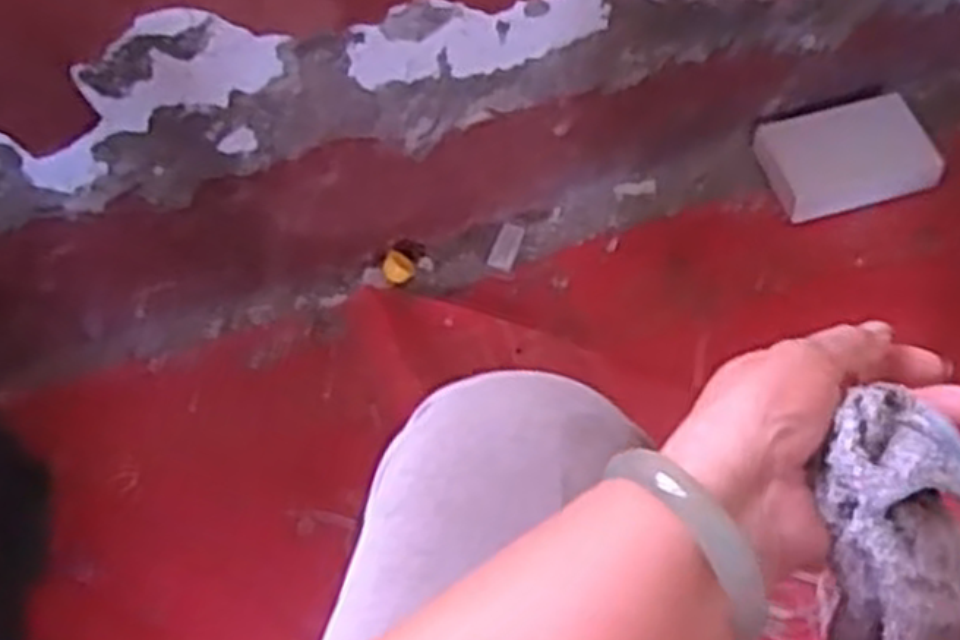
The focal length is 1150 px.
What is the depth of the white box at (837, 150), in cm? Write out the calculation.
Edges: (765, 178), (929, 136)
True size ~ 16.6 cm
Apparent size = sqrt((929 - 765)**2 + (178 - 136)**2) = 169 px
Distance from the camera = focal length * true size / apparent size = 1150 * 16.6 / 169 = 113.0 cm
